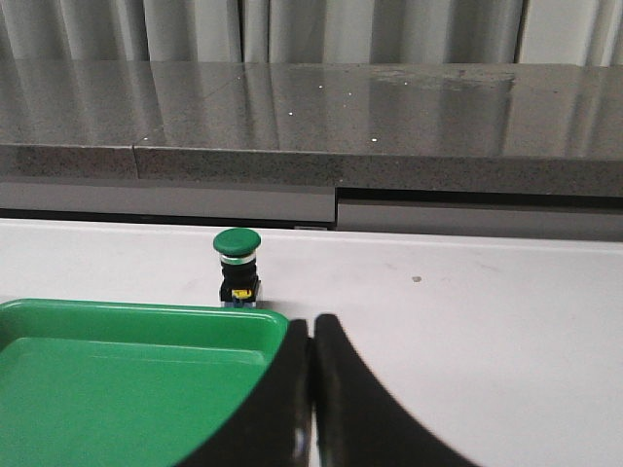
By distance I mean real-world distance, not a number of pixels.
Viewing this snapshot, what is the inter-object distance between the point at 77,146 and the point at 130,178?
0.215 ft

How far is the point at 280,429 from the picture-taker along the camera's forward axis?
69mm

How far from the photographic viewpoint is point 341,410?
74mm

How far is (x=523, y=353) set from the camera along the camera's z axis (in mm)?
378

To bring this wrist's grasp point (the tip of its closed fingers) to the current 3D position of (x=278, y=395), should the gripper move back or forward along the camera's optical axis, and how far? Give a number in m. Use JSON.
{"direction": "back", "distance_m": 0.038}

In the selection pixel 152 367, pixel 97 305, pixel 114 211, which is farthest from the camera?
pixel 114 211

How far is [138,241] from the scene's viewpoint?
542 millimetres

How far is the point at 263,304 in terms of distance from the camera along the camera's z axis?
436mm

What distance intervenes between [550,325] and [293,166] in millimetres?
288

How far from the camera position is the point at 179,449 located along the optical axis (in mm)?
300

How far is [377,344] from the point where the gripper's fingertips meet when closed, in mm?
283

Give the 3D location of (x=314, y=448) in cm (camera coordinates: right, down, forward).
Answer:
(0.1, 4.1, 8.9)

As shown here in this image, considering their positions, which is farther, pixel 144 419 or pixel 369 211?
pixel 369 211

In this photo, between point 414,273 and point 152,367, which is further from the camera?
point 414,273

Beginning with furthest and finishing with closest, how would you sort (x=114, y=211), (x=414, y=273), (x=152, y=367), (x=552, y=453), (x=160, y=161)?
(x=114, y=211) > (x=160, y=161) > (x=414, y=273) > (x=152, y=367) > (x=552, y=453)

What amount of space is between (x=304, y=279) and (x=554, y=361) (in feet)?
0.731

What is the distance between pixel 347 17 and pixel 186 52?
1.139 ft

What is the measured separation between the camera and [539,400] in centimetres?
33.6

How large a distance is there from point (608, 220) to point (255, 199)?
1.285ft

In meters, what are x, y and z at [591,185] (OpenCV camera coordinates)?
(0.290, -0.038, 0.495)

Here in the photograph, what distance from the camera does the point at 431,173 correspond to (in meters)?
0.506

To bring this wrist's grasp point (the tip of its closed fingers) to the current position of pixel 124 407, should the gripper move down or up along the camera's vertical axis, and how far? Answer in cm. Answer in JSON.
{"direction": "down", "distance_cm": 9.5}

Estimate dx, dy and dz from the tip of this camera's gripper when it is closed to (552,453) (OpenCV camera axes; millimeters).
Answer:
(147, 111, 181)

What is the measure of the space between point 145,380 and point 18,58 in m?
0.960

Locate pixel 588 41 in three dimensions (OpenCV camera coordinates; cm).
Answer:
(56.7, -36.6, 97.9)

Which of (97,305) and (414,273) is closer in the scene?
(97,305)

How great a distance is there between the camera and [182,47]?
3.304ft
